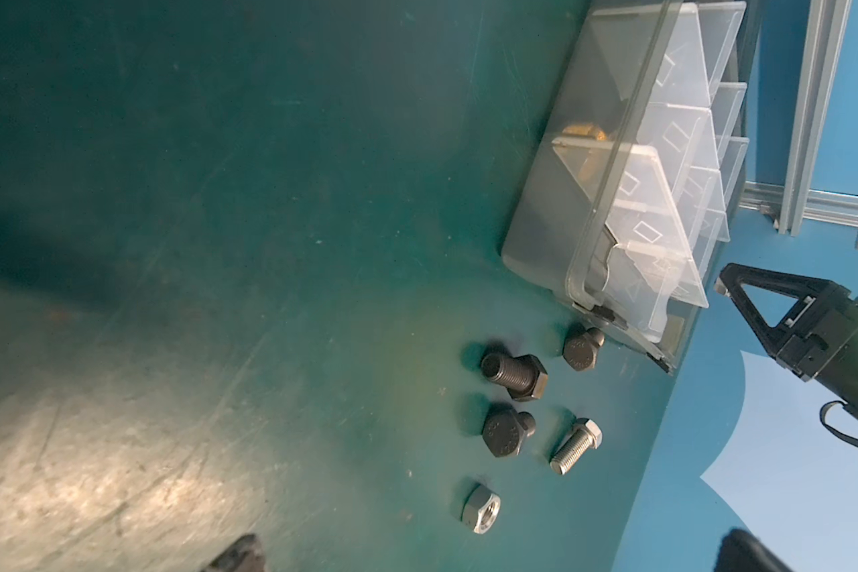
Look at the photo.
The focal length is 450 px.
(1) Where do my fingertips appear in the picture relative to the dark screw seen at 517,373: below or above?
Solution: below
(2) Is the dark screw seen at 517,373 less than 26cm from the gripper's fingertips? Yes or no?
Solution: yes
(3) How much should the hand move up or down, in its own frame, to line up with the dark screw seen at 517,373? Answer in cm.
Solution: 7.2 down
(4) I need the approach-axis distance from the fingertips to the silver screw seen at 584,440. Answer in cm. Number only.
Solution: 20.7
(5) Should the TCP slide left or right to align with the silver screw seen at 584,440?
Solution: right
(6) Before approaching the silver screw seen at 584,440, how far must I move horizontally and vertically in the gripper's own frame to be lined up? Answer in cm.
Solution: 7.3 to the right; 19.7 down
